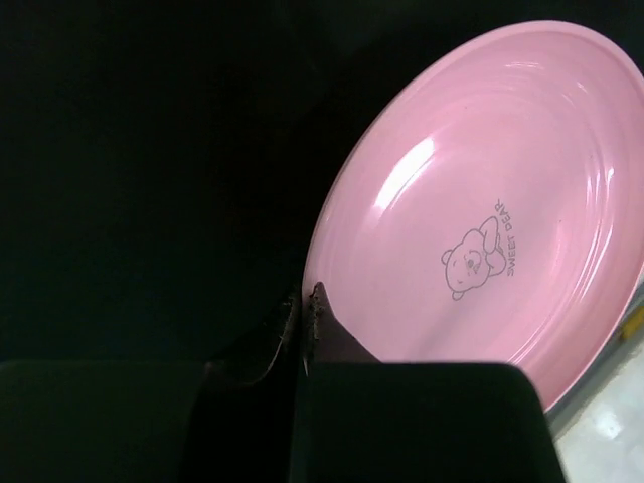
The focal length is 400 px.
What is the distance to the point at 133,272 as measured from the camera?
17.7cm

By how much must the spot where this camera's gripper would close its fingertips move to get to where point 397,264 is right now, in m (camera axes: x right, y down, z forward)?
(0.038, -0.009, 0.018)

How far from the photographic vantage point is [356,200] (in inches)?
5.66

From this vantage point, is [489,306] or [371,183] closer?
[371,183]

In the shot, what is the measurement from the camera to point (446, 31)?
0.197 metres

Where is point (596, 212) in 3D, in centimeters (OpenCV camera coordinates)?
(14.3, -1.7, 20.4)

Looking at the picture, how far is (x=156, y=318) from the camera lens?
188mm

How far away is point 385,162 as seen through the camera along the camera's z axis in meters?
0.146

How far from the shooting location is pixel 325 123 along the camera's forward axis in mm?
188

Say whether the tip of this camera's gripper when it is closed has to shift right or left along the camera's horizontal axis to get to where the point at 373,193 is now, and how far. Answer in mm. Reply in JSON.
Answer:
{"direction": "right", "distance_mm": 25}

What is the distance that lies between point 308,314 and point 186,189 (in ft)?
0.312

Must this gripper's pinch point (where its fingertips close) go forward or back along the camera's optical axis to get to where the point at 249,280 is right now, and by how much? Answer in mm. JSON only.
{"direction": "forward", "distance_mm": 50}

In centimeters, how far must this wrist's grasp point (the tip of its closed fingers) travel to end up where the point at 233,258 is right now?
5.8

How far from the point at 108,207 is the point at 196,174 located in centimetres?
3.9

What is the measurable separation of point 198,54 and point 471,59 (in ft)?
0.347

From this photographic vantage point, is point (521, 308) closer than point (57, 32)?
No

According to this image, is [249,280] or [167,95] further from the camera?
[249,280]

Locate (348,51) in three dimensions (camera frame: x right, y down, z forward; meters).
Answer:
(0.012, -0.090, 0.182)

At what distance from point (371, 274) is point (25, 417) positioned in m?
0.137

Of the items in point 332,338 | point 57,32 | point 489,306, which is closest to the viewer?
point 332,338

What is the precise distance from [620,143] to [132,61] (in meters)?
0.218

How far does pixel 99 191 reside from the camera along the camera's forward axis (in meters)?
0.162

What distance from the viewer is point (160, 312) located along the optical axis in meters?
0.188

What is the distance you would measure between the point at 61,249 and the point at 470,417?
0.179 m

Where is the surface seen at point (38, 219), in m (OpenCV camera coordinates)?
(-0.113, -0.010, 0.157)

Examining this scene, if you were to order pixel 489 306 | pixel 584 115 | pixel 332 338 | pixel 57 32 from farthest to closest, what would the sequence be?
pixel 489 306, pixel 584 115, pixel 57 32, pixel 332 338

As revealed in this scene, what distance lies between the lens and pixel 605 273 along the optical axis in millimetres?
215
